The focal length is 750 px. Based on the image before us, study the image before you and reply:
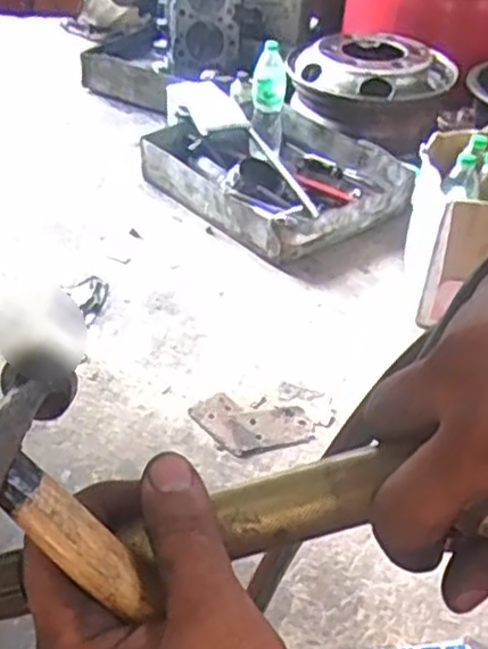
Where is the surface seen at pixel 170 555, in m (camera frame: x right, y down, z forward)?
(-0.025, 0.078, 0.247)

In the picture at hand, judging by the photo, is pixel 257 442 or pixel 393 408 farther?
pixel 257 442

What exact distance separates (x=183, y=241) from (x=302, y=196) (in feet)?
0.887

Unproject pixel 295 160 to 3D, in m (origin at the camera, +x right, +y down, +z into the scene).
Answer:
(0.112, -0.360, 1.767)

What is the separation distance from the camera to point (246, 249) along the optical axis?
1522 millimetres

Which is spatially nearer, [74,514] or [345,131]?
[74,514]

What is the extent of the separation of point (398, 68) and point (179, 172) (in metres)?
0.527

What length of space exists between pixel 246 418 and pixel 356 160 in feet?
2.405

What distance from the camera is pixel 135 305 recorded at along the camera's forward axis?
141.0 cm

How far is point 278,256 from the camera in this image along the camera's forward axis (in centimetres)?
148.3

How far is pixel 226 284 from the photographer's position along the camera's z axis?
4.800ft

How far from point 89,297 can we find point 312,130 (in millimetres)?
681

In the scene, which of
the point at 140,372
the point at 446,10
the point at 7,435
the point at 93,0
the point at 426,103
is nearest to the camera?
the point at 7,435

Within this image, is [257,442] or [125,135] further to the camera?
[125,135]

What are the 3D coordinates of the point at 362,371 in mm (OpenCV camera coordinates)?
(198, 81, 1283)

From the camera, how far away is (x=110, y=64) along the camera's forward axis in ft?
6.340

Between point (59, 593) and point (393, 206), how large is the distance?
4.665 feet

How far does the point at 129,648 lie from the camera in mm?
232

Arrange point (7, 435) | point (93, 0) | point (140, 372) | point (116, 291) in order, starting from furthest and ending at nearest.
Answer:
point (93, 0), point (116, 291), point (140, 372), point (7, 435)

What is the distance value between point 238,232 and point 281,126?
14.32 inches

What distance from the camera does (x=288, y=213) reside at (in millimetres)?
1556

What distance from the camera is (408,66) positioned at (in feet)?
5.640

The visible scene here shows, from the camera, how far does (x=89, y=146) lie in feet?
6.062
